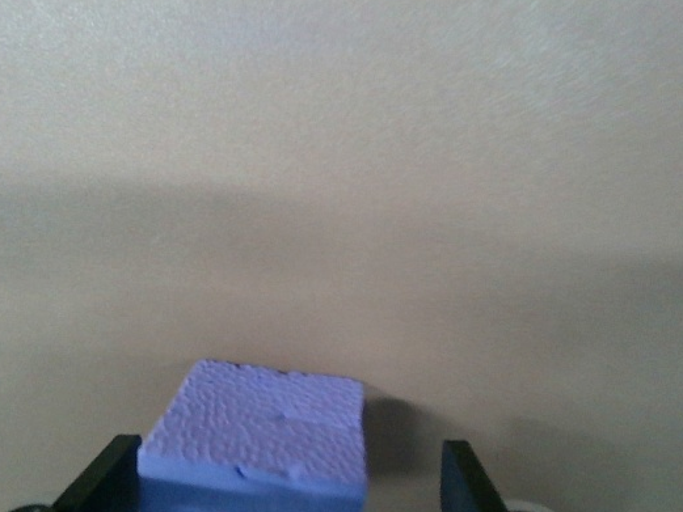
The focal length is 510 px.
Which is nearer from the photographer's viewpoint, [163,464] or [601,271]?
[163,464]

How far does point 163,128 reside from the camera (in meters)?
0.157

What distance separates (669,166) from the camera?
157 millimetres

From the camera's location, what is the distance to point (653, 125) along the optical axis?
6.08 inches

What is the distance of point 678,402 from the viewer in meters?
0.173

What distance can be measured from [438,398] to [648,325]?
72 millimetres

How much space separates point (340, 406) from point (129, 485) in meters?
0.063

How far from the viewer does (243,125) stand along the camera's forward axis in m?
0.156

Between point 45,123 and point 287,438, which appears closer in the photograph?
point 287,438

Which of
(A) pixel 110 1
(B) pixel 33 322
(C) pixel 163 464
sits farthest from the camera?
(B) pixel 33 322

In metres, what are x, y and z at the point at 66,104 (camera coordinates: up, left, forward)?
(0.047, 0.086, 0.156)

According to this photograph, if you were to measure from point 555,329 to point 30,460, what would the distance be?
0.195m

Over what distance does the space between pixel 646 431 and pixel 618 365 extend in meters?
0.028

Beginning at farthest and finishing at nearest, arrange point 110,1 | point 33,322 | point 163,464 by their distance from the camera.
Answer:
point 33,322
point 110,1
point 163,464

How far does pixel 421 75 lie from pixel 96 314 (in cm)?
13.1

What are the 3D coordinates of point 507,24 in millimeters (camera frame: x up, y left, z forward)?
(67, -48, 149)

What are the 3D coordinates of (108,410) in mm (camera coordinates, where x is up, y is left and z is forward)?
(-56, 84, 178)

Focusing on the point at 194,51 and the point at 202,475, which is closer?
the point at 202,475

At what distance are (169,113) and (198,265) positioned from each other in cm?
4.8

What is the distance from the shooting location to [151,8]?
14.9 cm

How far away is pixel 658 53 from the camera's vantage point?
0.150 m

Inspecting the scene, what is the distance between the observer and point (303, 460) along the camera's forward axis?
0.401 ft

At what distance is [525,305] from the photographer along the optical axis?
6.55 inches
